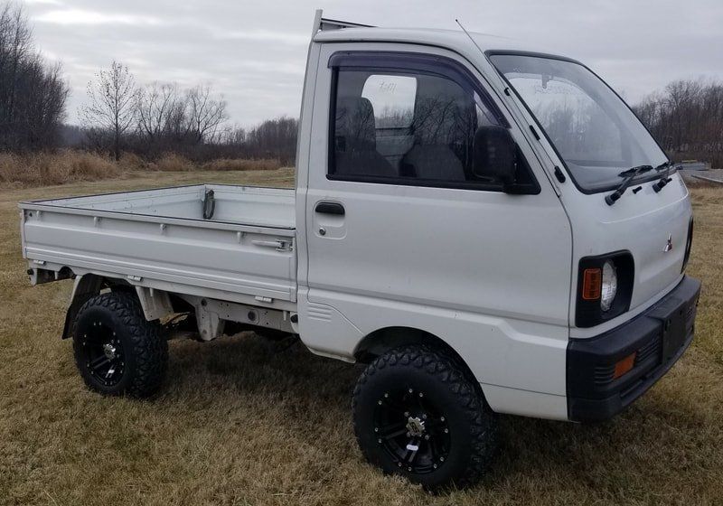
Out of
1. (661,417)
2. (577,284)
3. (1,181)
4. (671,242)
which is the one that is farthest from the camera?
(1,181)

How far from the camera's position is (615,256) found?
9.46 feet

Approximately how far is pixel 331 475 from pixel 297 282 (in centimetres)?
106

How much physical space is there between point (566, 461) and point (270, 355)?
2.56 metres

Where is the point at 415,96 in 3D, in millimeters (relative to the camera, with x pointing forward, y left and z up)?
(3268, -263, 767)

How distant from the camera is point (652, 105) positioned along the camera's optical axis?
748 inches

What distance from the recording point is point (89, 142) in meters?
40.2

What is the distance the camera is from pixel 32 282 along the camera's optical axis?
5074 millimetres

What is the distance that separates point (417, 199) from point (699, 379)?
2.91 meters

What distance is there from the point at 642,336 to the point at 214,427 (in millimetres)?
2586

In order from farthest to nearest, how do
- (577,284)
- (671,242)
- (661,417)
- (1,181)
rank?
1. (1,181)
2. (661,417)
3. (671,242)
4. (577,284)

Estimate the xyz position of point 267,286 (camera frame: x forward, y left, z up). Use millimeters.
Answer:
(3770, 533, -191)

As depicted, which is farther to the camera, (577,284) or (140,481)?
(140,481)

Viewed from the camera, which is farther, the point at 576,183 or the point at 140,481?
the point at 140,481

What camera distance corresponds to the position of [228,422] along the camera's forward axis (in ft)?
14.0

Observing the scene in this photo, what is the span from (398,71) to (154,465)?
8.26ft

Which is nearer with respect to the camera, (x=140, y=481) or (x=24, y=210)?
(x=140, y=481)

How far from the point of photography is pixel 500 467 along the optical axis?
3658 millimetres

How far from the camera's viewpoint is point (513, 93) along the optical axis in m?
3.01

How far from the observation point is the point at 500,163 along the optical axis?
9.30 feet

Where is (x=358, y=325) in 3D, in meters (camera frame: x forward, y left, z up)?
(3.46, 0.02, -0.38)

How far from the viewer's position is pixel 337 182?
3.42m

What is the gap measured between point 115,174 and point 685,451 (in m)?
26.9
